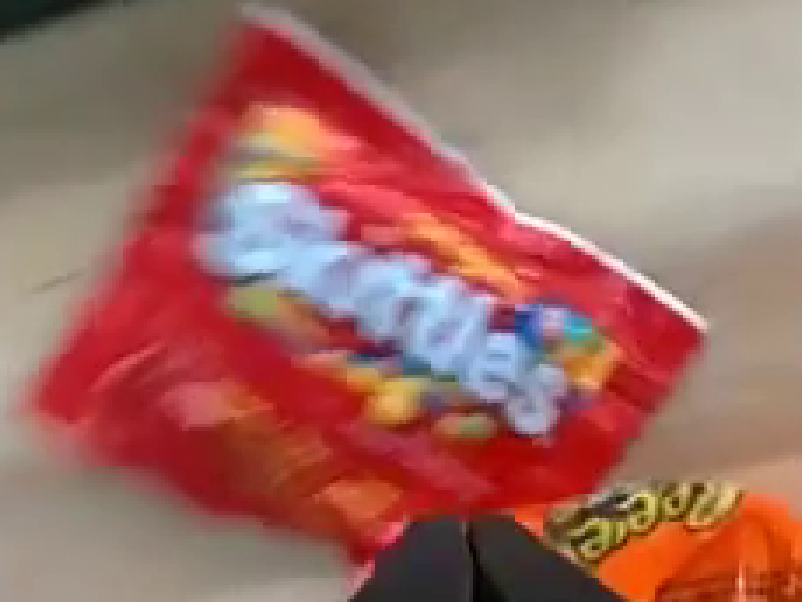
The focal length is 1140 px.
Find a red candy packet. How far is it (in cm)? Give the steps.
Pixel: (365, 355)
Endpoints: (146, 209), (571, 492)
Size in pixels = sqrt((571 - 146)**2 + (492 - 209)**2) = 511 px
True size ~ 7.6 cm
Depth = focal length * true size / size in pixels = 1140 * 7.6 / 511 = 17.0 cm
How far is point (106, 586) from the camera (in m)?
0.19
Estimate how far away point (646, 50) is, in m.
0.17
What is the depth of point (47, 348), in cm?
18.6
